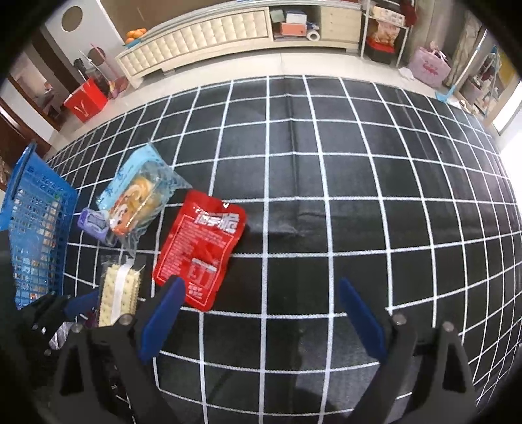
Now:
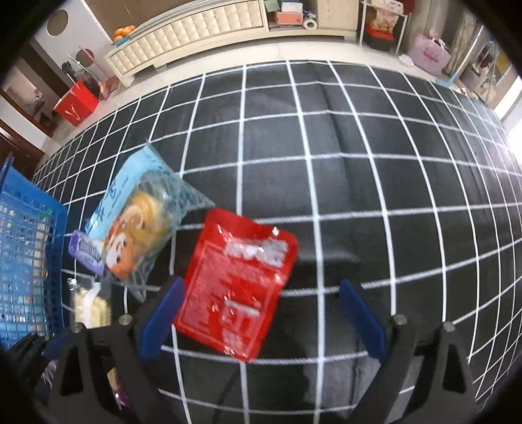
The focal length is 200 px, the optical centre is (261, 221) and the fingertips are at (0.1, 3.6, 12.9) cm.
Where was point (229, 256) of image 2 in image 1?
[198, 224]
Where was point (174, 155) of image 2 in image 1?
[169, 152]
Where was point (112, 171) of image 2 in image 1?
[119, 163]
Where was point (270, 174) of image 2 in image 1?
[237, 168]
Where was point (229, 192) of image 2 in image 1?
[206, 180]
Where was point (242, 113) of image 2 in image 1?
[223, 121]
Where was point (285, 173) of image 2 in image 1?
[248, 167]
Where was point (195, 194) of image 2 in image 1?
[180, 179]
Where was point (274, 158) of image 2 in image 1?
[242, 155]
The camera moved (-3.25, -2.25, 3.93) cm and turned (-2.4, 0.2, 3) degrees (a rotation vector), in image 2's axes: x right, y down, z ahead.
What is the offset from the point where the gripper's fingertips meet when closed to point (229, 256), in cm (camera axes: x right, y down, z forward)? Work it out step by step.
In image 1: (198, 224)
Lens distortion: small
Without the rotation = (198, 224) rotated by (2.4, -0.2, -3) degrees = (197, 219)
Disparity in y = 219 - 256 = -37 px
Pixels from centre = 219 - 221 = -2 px
Depth = (focal length * move down - pixels from centre * move ahead) / disparity = (200 * (-2.25) - (-2) * 3.93) / (-37) = (-450 - (-7.86)) / (-37) = -442.14 / (-37) = 11.9 cm
Right of the camera = (x - centre x) * depth / focal length = (229 - 261) * 11.9 / 200 = -1.9 cm
Down from the camera = (y - centre y) * depth / focal length = (256 - 221) * 11.9 / 200 = 2.1 cm
Offset = (right, down, depth) - fingertips = (-1.9, 2.1, 11.9) - (0.1, 3.6, 12.9) = (-2.0, -1.5, -1.0) cm
If I closed now, would that point be between the fingertips? maybe
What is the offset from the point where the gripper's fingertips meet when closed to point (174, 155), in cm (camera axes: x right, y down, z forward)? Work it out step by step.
In image 1: (169, 152)
Lens distortion: too large to triangulate
Depth by eye ≈ 15.9 cm
Right of the camera ≈ -7.8 cm
Down from the camera ≈ -5.9 cm
Offset = (right, down, depth) - fingertips = (-7.8, -5.9, 15.9) - (0.1, 3.6, 12.9) = (-7.9, -9.5, 3.0) cm
If I closed now, would that point be between the fingertips? no
